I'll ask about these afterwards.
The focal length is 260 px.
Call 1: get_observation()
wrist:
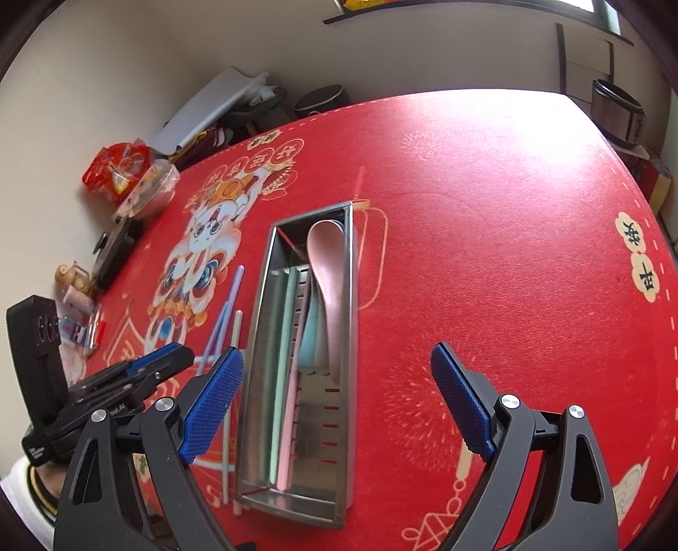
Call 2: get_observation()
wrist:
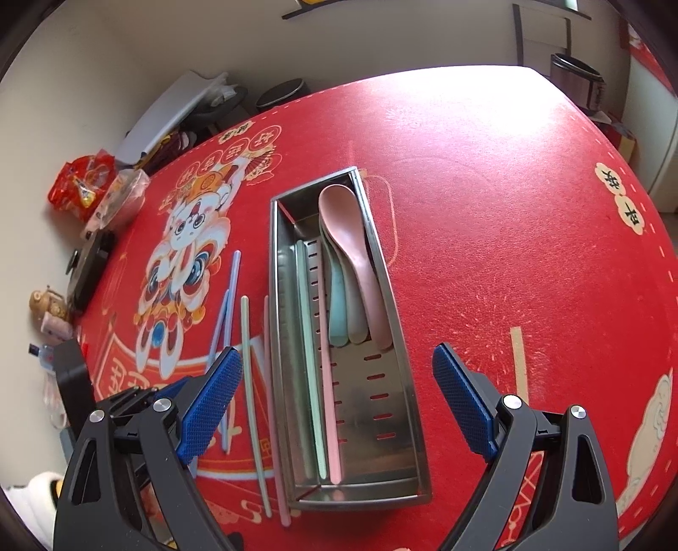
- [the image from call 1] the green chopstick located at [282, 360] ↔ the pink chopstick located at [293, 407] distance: 46 mm
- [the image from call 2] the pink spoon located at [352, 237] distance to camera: 218 mm
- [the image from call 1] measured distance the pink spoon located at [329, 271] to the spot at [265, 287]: 65 mm
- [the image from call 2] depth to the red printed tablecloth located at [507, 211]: 207 mm
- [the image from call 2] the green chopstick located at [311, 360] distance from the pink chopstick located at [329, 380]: 23 mm
